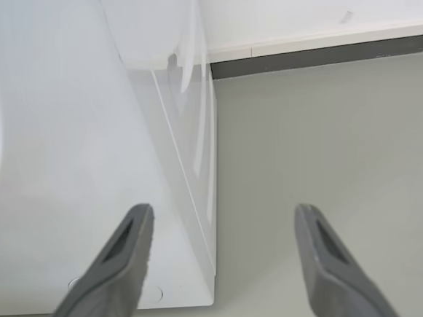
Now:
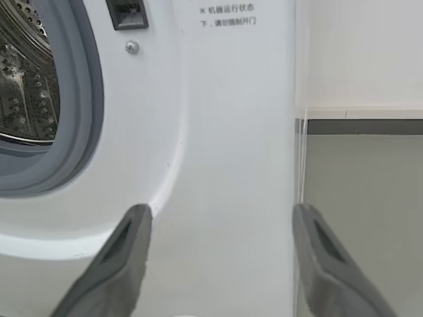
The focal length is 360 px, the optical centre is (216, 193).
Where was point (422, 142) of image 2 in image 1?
[328, 71]
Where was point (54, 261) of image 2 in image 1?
out of view
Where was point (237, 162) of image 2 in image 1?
[59, 81]
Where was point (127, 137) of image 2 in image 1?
out of view
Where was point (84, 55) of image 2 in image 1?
out of view
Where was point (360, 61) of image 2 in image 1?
out of view
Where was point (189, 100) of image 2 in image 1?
out of view
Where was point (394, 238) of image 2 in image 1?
[306, 167]
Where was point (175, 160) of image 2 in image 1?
out of view
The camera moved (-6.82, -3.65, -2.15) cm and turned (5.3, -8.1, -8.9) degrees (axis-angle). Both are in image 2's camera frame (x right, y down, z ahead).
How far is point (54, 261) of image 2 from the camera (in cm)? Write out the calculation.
Match in image 1: out of view, so can't triangulate
Estimated depth ≈ 41.5 cm
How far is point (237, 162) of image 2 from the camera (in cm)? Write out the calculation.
Match in image 1: (59, 81)
Lens distortion: small
Corrected for the turn = (59, 81) rotated by (-5.3, 8.1, 8.9) degrees = (134, 103)
Parallax in x = 134 - 237 = -103 px
Pixels from centre = 134 - 216 = -82 px
Depth = (focal length × move right - pixels from centre × move ahead) / parallax = (360 × (-6.82) - (-82) × (-2.15)) / (-103) = (-2455.2 - 176.3) / (-103) = -2631.5 / (-103) = 25.5 cm
